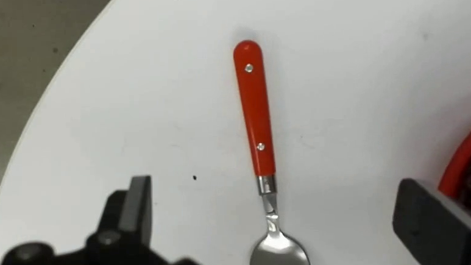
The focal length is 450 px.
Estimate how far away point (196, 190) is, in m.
0.312
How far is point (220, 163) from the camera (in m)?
0.304
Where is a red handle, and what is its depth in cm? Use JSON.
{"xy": [248, 57], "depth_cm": 27.1}
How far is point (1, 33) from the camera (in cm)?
109.6
